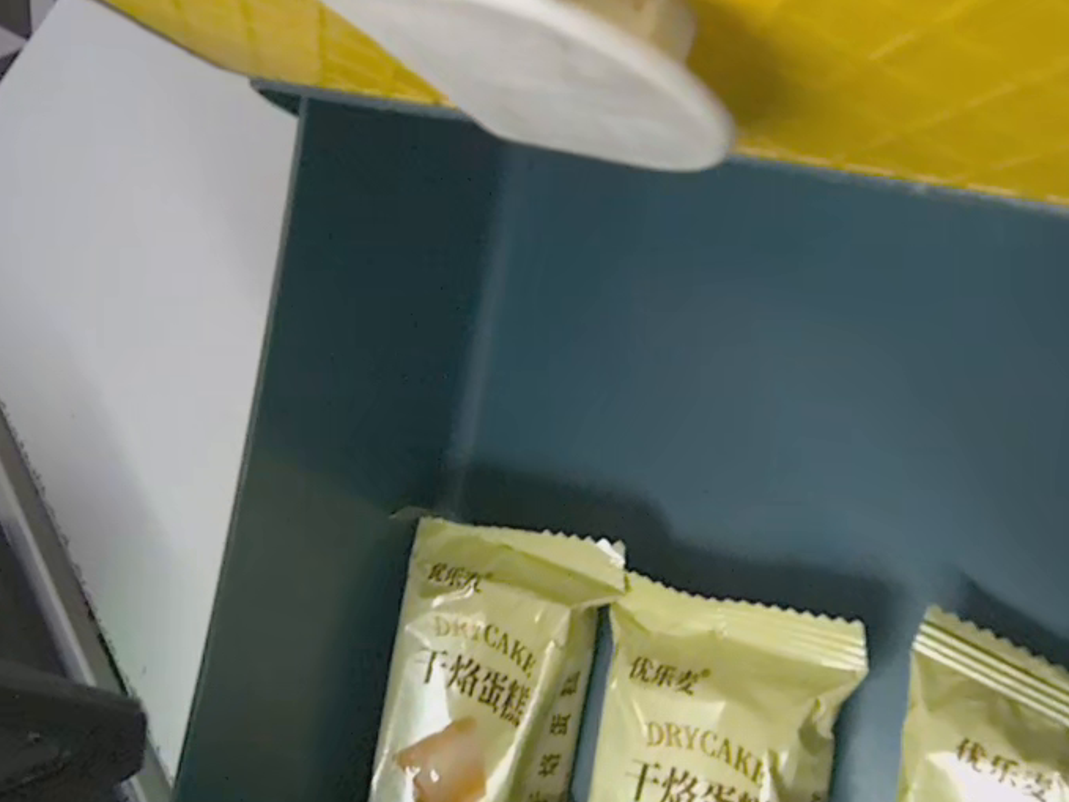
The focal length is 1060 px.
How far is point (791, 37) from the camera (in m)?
0.094
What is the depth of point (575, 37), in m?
0.088
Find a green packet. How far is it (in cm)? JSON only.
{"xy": [503, 593], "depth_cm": 22.2}
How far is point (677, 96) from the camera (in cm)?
9.1
